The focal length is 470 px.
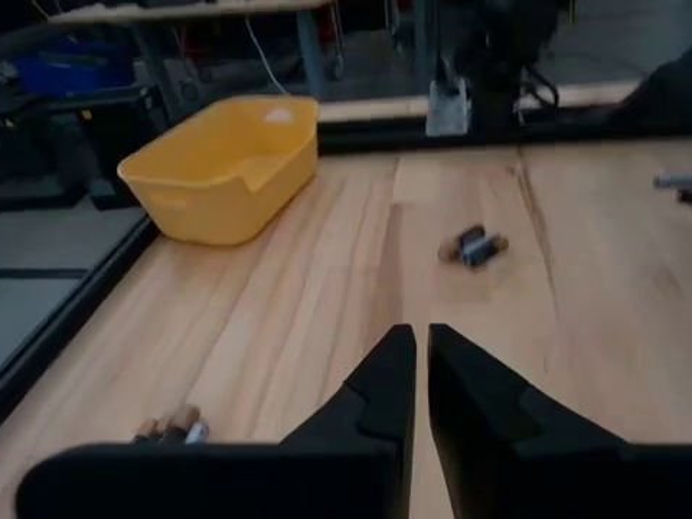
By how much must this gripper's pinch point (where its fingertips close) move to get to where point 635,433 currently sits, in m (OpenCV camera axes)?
(0.147, 0.078, 0.144)

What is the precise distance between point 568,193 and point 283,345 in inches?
12.25

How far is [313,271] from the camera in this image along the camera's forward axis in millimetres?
416

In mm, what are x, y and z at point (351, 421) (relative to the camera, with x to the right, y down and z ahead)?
(1, 21, 62)

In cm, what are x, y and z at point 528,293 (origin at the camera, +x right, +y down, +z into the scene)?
(14.1, 2.6, 35.2)

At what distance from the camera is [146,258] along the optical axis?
47.7 cm

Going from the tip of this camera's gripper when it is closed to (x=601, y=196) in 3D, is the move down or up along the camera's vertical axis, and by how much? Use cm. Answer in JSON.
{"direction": "up", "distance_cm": 8.1}

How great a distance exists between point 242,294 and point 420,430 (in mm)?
198

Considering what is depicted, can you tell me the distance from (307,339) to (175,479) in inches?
12.58

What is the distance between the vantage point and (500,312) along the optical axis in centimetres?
34.2

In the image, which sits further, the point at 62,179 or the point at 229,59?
the point at 229,59

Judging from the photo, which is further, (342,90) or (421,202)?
(342,90)

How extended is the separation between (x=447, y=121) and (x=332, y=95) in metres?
2.59

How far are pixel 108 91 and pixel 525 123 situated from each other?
2.21 meters

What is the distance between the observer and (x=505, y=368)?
0.08 m

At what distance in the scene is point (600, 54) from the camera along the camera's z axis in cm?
289.2

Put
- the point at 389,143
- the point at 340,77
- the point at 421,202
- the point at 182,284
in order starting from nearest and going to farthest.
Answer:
the point at 182,284, the point at 421,202, the point at 389,143, the point at 340,77

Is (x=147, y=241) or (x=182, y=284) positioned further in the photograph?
(x=147, y=241)

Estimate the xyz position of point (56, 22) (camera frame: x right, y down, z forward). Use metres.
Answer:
(-1.741, -1.431, 2.912)

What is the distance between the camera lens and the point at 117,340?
1.266 feet

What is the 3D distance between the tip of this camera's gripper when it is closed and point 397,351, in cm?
2.2

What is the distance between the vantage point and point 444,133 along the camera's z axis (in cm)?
55.3

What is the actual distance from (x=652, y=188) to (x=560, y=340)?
0.23 m

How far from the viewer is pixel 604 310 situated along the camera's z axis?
0.33 metres

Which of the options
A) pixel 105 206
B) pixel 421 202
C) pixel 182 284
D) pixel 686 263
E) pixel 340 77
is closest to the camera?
pixel 686 263

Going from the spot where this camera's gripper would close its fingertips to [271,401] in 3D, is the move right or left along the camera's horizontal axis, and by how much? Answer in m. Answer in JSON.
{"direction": "left", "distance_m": 0.066}

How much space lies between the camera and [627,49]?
288.9 cm
